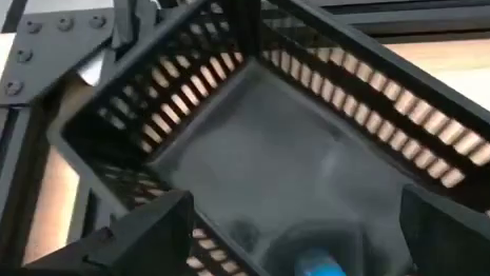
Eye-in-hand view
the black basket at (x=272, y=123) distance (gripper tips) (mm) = 74
